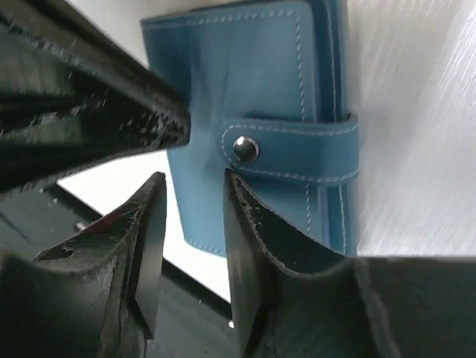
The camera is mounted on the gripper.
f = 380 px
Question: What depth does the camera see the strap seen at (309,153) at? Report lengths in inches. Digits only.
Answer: 4.9

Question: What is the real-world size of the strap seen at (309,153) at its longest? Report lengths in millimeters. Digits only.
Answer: 48

